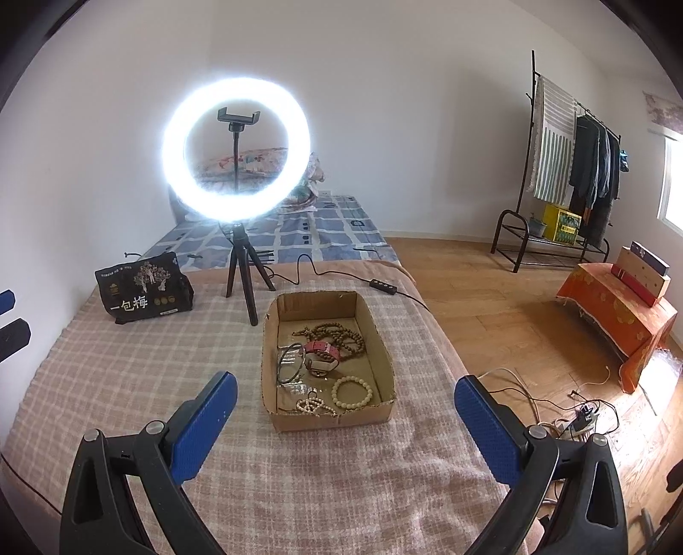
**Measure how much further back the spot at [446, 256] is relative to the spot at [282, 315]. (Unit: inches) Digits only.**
46.8

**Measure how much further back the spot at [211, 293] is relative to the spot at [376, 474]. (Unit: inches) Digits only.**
13.1

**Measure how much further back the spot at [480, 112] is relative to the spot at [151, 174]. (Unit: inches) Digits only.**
22.0

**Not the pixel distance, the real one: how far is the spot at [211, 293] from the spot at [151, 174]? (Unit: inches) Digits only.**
31.0

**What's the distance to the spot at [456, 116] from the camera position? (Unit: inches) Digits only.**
56.4

